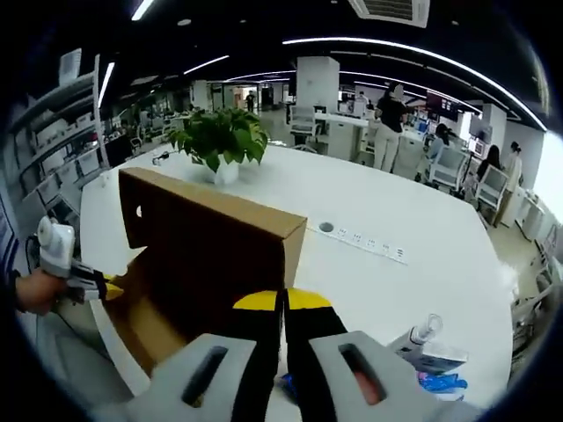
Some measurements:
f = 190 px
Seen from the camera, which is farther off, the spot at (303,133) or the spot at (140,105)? The spot at (140,105) is farther.
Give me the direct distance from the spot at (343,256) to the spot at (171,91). Roughly 6.64 meters in a straight line.
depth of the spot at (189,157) About 1.01 meters from the camera.
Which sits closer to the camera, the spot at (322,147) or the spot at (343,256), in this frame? The closer one is the spot at (343,256).
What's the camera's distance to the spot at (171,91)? It's 4.33 meters away.
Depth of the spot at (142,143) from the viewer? It's 4.13 meters away.
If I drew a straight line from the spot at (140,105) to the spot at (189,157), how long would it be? ~5.54 meters
